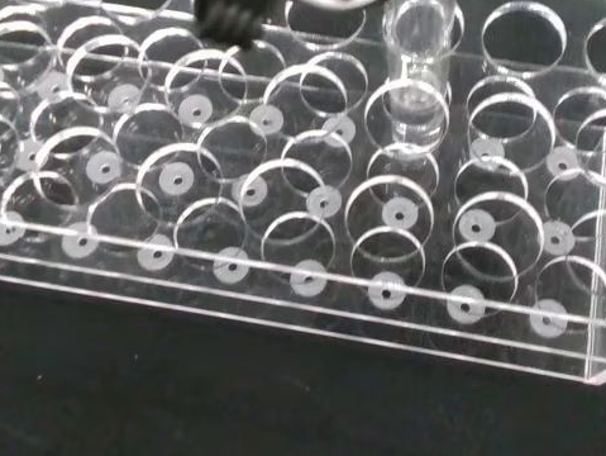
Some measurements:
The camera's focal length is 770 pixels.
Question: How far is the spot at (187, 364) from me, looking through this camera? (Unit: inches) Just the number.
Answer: 9.3

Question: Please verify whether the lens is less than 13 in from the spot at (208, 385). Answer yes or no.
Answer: yes

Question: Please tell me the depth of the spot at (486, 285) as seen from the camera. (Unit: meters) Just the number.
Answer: 0.233

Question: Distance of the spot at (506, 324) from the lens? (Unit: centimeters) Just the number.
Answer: 22.9

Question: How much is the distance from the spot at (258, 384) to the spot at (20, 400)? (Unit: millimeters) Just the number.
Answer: 70

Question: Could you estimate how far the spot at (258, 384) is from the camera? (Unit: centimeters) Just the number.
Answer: 23.2

